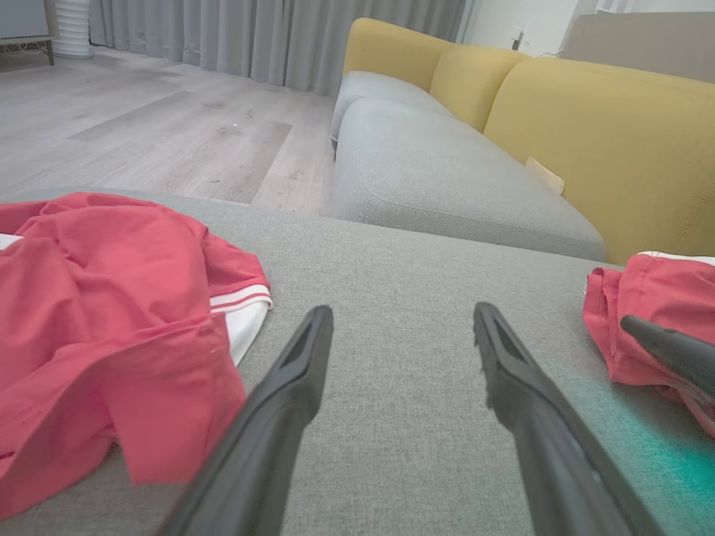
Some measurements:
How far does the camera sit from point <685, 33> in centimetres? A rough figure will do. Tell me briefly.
Depth: 96 cm.

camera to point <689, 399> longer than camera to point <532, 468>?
Yes.

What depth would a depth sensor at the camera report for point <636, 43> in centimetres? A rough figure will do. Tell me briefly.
Roughly 116 cm.

